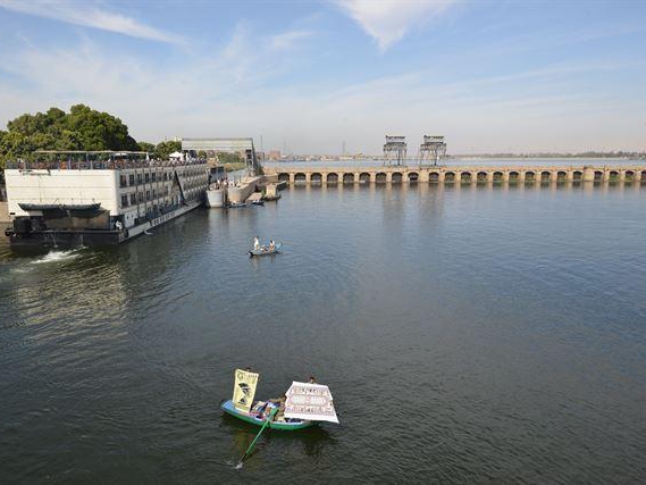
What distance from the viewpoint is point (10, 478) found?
892 inches

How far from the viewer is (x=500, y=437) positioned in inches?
1047

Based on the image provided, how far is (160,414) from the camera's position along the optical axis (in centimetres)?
2783

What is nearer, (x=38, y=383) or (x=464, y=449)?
(x=464, y=449)

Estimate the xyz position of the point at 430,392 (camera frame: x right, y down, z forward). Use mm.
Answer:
(7387, 10299, 31051)

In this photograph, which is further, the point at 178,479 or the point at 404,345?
the point at 404,345

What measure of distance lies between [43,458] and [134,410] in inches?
211

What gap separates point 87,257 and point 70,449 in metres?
46.8

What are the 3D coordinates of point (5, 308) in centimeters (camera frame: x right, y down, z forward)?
(-3216, 668, 4458)

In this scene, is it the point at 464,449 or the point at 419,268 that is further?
the point at 419,268

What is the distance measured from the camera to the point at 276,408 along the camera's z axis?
27.3 metres

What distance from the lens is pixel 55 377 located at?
104 ft

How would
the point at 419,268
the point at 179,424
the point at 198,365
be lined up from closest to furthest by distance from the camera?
1. the point at 179,424
2. the point at 198,365
3. the point at 419,268

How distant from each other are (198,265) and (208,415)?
37.5 m

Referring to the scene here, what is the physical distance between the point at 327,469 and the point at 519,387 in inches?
620

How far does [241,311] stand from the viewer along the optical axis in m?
45.0

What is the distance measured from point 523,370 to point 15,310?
4691 cm

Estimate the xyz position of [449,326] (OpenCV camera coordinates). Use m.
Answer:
(11.61, 7.77, 41.79)

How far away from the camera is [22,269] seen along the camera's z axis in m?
58.2

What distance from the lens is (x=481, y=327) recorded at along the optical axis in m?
41.7

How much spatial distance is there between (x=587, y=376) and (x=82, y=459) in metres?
33.7

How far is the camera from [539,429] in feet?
89.8

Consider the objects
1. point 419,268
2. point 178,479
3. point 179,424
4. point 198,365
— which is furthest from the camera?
point 419,268
